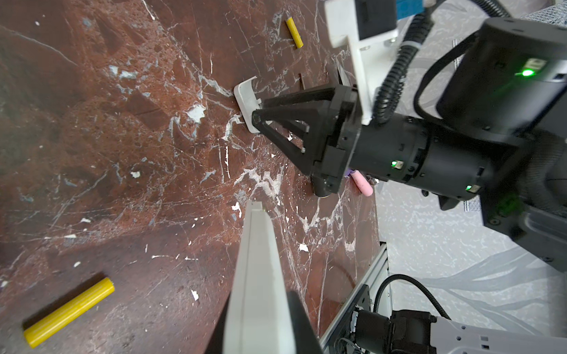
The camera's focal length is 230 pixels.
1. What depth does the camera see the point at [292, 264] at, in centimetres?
33.4 centimetres
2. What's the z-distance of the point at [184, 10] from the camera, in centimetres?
20.8 centimetres
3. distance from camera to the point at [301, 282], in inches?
13.8 inches
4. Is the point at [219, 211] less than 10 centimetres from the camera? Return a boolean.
false
